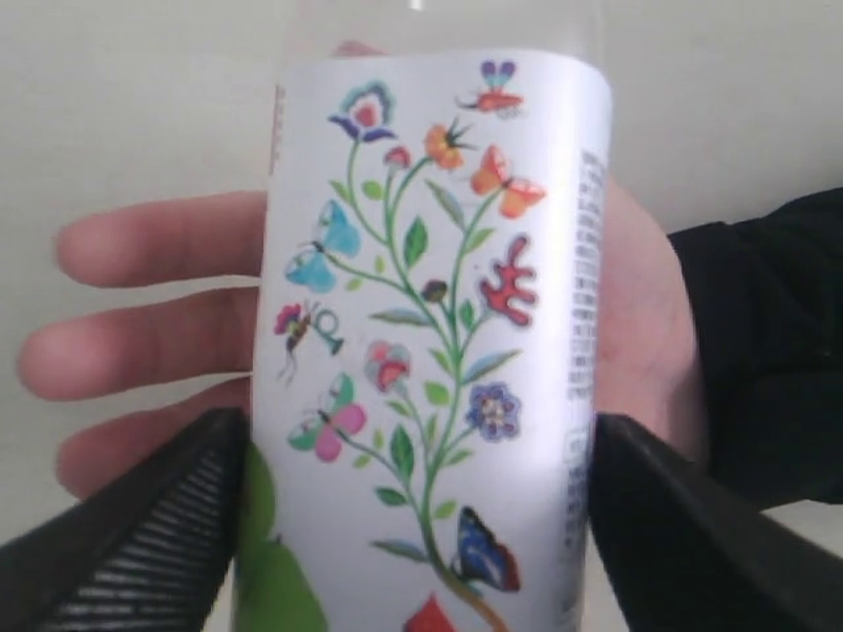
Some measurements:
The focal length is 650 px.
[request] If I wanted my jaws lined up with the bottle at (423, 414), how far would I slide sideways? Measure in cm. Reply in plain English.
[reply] Roughly 0.1 centimetres to the left for the bottle.
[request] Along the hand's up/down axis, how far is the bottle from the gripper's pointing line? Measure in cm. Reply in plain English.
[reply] That's 2.2 centimetres up, gripper frame.
